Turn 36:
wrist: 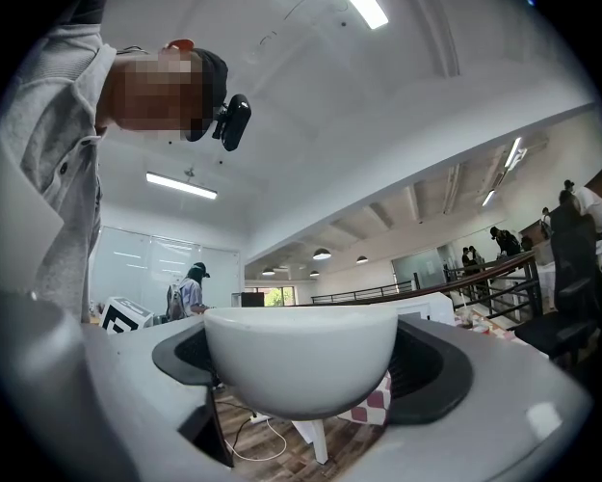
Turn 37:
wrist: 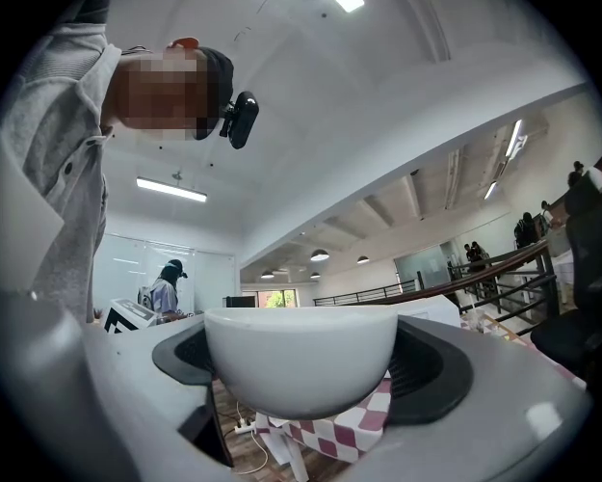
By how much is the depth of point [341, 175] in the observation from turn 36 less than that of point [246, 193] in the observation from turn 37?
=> 1.55 m
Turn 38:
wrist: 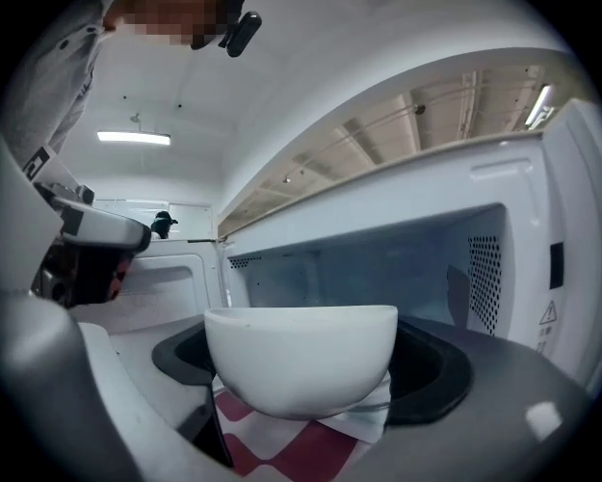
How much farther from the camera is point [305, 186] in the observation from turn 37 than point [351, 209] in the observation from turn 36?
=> 0.34 m
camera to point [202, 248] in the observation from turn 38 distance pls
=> 0.18 m
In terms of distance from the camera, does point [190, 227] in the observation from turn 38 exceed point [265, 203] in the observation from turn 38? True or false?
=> false
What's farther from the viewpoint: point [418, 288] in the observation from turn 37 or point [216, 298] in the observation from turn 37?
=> point [418, 288] in the observation from turn 37
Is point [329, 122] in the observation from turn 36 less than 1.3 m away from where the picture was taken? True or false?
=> false
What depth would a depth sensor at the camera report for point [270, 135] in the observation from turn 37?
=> 2.43 m
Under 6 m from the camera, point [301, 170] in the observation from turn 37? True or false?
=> true
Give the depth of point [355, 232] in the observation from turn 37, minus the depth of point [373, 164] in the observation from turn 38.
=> 2.38 m
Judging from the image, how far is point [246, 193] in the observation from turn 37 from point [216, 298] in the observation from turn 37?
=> 2.86 m
